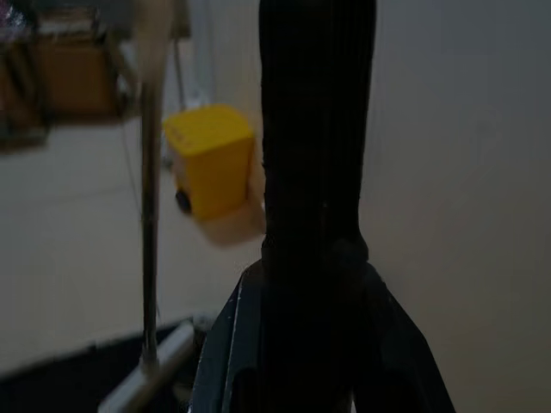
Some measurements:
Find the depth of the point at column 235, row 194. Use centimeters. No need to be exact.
101
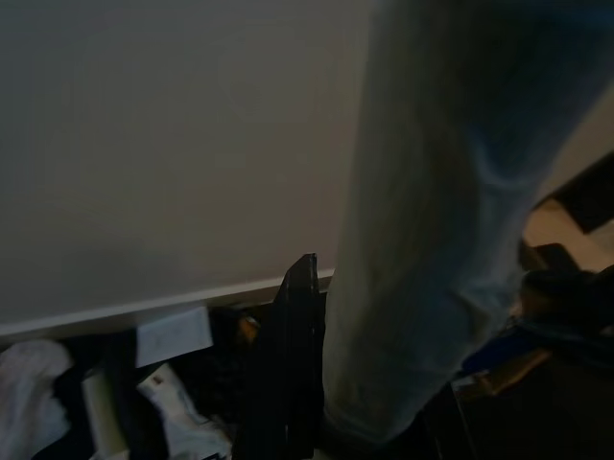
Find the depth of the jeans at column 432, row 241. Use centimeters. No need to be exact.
5
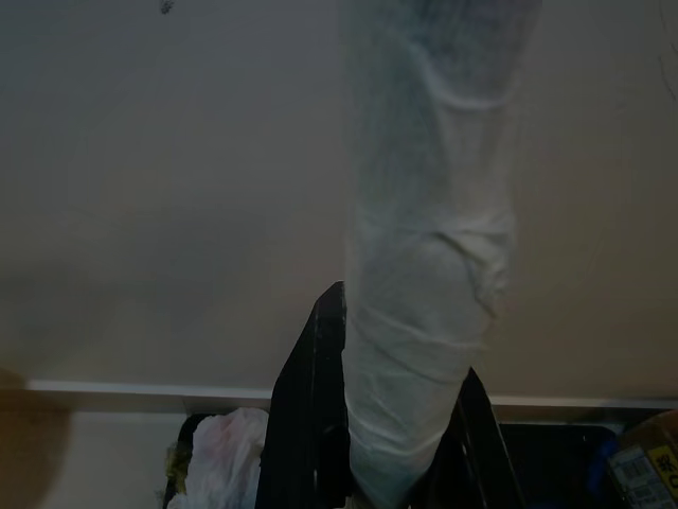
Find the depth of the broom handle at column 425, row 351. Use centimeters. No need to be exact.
6
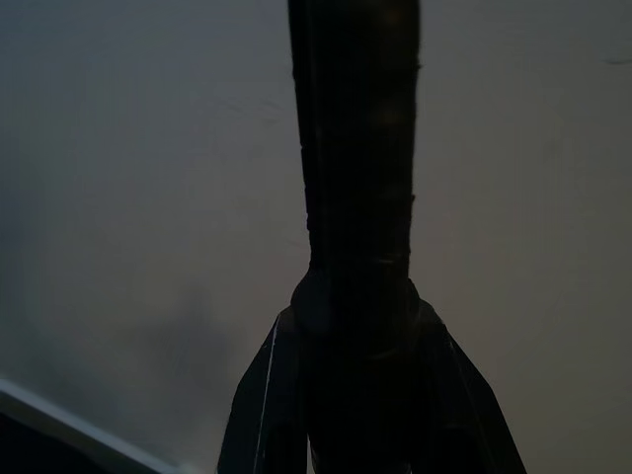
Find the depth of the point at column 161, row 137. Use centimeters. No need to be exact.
34
